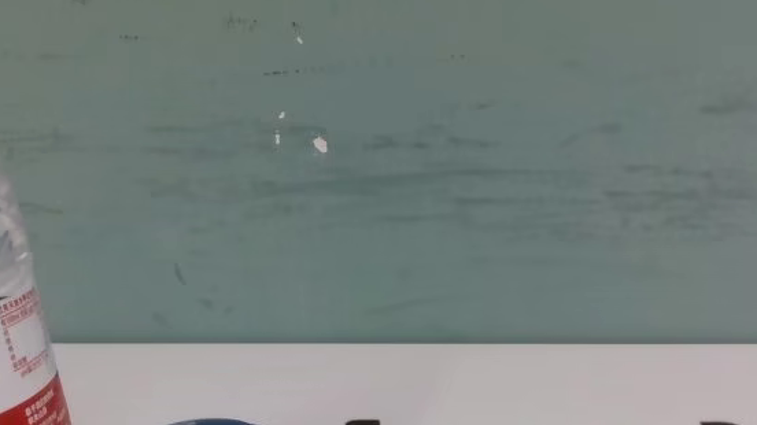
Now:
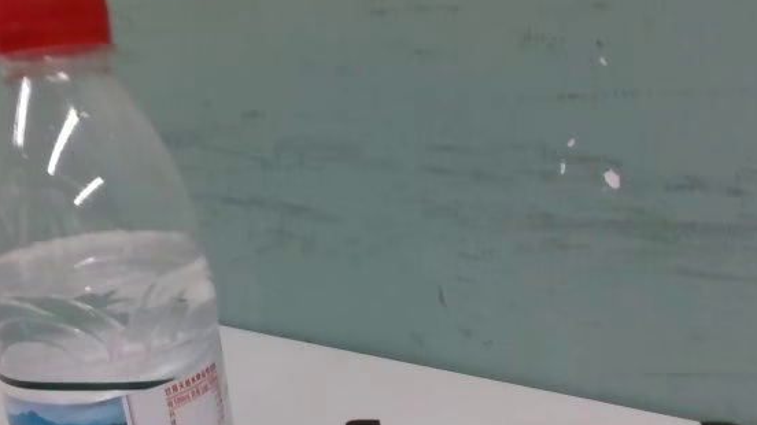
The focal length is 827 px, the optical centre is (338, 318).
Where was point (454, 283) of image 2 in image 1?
[189, 257]
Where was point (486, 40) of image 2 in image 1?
[192, 26]
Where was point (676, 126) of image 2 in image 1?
[367, 94]
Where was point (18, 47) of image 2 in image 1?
out of view
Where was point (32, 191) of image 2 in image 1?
out of view
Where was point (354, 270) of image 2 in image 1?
[83, 260]
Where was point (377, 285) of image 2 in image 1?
[110, 272]
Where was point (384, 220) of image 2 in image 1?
[110, 205]
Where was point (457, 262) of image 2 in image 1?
[189, 237]
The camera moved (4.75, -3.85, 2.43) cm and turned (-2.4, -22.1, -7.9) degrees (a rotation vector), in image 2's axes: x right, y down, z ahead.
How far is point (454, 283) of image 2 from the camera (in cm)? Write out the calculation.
Same point in image 1: (189, 257)
Lens distortion: small
With the camera's turn undone = (189, 257) rotated by (2.4, 22.1, 7.9) degrees = (524, 223)
Parallax in x = 524 - 454 = 70 px
Pixels from centre = 524 - 338 = 186 px
Depth = (focal length * move right - pixels from centre * move ahead) / parallax = (827 * 4.75 - 186 * 2.43) / 70 = (3928.25 - 451.98) / 70 = 3476.27 / 70 = 49.7 cm
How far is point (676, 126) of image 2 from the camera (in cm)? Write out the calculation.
Same point in image 1: (367, 94)
Lens distortion: small
With the camera's turn undone = (367, 94) rotated by (2.4, 22.1, 7.9) degrees = (749, 61)
Parallax in x = 749 - 676 = 73 px
Pixels from centre = 749 - 338 = 411 px
Depth = (focal length * move right - pixels from centre * move ahead) / parallax = (827 * 4.75 - 411 * 2.43) / 73 = (3928.25 - 998.73) / 73 = 2929.52 / 73 = 40.1 cm
